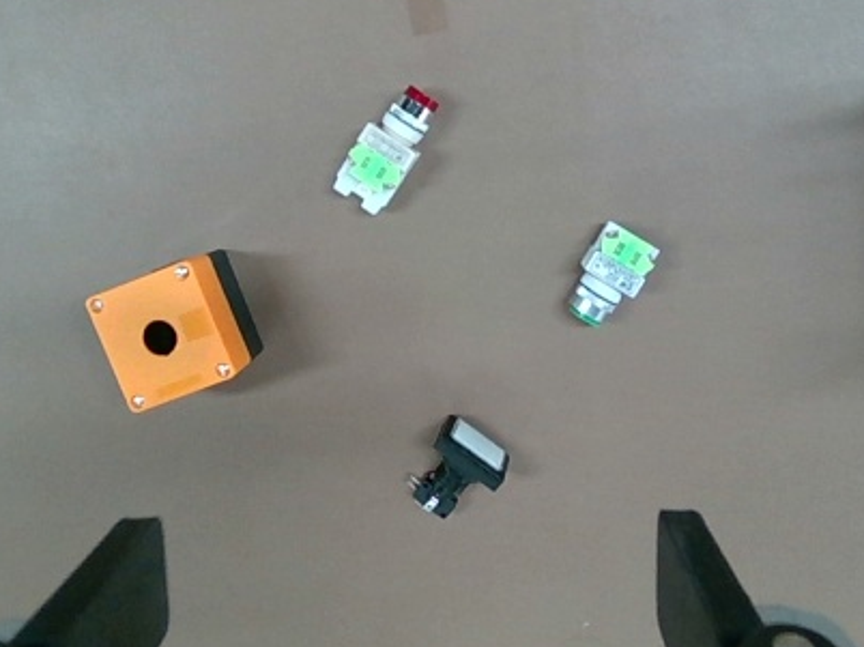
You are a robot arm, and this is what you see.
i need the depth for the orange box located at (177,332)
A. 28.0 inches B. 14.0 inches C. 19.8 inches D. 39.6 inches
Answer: C
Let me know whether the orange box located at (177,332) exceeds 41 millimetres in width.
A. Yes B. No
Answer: A
